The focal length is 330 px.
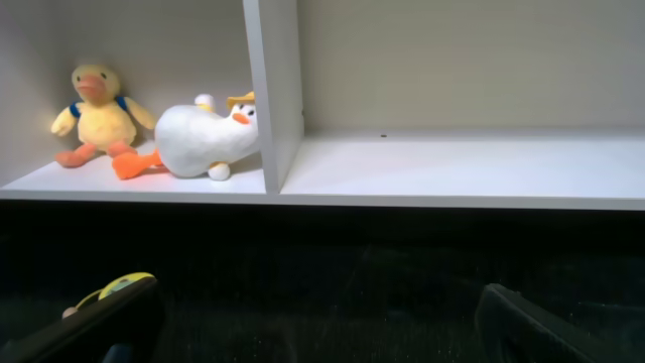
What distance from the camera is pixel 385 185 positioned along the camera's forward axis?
0.331 m

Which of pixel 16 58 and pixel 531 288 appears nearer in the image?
pixel 531 288

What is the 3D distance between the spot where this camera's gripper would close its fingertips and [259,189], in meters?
0.240

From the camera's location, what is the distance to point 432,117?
45.9 cm

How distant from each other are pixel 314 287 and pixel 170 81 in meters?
0.325

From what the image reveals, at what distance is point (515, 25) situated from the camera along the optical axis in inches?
15.66

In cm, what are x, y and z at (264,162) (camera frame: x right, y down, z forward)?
(-5.4, -2.1, 32.0)

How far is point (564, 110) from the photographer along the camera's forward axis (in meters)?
0.434

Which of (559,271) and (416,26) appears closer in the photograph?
(559,271)

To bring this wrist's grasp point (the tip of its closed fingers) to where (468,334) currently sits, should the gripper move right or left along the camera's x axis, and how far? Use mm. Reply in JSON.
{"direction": "right", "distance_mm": 126}

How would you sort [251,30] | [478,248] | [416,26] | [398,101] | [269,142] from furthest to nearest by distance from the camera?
[398,101] > [416,26] > [478,248] > [269,142] > [251,30]

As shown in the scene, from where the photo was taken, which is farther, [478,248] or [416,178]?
[478,248]

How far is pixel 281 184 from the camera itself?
33.7 centimetres

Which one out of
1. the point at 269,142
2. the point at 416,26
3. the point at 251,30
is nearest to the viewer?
the point at 251,30

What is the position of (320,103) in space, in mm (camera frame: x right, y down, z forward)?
(0, -115, 467)

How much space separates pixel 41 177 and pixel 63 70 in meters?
0.153

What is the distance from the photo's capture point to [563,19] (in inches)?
15.33

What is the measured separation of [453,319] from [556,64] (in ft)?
1.132

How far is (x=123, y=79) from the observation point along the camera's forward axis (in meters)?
0.437

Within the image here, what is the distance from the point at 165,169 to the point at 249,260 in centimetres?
13.8

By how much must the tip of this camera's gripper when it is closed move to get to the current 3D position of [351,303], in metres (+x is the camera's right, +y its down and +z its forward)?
(0.029, 0.083, 0.217)

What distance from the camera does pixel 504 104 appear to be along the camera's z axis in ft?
1.441

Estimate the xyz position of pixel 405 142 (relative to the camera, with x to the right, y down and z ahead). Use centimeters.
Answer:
(11.1, -5.5, 43.1)

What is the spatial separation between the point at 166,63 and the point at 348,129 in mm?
257

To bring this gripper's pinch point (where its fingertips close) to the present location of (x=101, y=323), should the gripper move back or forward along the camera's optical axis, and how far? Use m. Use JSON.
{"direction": "back", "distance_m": 0.029}

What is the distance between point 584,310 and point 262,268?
31.0 cm

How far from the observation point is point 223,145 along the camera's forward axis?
32.9cm
